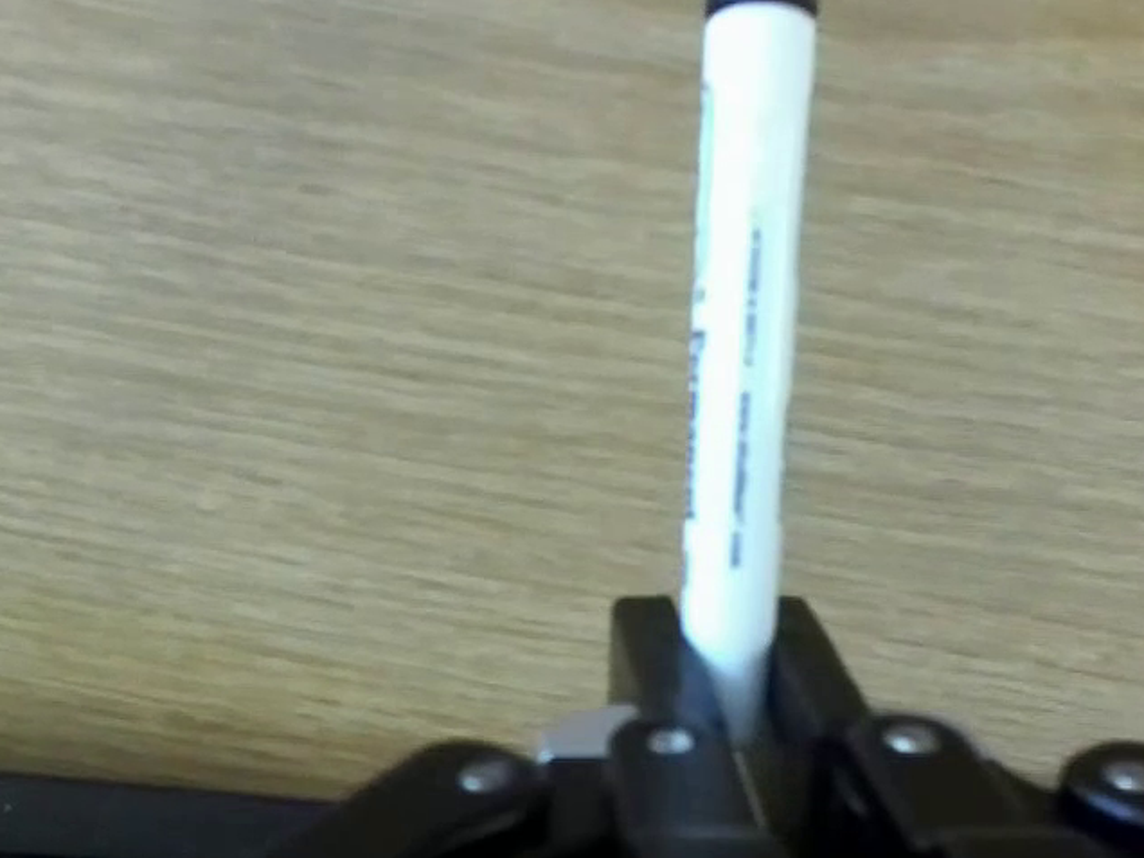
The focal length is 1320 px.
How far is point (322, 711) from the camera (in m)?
0.20
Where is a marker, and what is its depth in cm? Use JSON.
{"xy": [759, 38], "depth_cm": 13.2}
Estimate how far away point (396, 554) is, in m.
0.19
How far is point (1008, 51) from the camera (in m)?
0.18
